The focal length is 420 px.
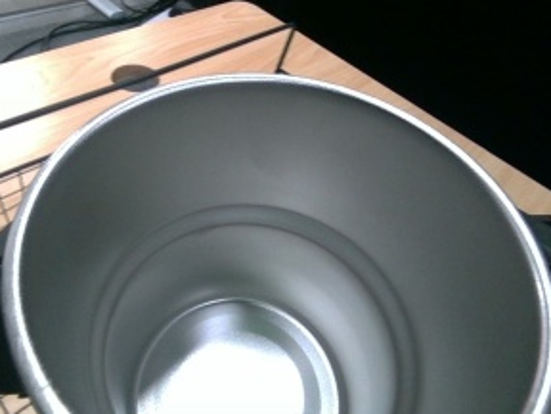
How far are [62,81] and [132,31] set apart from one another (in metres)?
0.13

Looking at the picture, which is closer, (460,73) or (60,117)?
(60,117)

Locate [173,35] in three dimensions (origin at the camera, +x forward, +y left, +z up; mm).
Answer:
(499, 125, 209)

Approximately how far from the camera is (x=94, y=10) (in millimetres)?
1718

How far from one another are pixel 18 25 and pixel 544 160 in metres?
1.80

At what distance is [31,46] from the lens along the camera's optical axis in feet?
4.88

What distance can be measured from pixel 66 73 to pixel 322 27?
983mm

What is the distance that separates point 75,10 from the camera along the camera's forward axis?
66.77 inches

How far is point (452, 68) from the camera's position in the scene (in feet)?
3.27

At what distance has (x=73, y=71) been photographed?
0.41 m

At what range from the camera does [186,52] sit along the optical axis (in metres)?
0.48

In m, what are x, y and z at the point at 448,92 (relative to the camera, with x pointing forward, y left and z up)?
(1.026, -0.408, 0.270)

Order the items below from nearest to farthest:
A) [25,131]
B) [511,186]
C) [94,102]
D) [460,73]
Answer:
[25,131] < [94,102] < [511,186] < [460,73]

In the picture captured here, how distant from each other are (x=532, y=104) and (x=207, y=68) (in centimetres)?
74.8

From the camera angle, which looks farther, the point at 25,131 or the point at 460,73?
the point at 460,73

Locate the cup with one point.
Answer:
(284,271)

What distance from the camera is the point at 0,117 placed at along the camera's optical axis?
349mm

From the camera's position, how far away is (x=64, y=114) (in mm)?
371
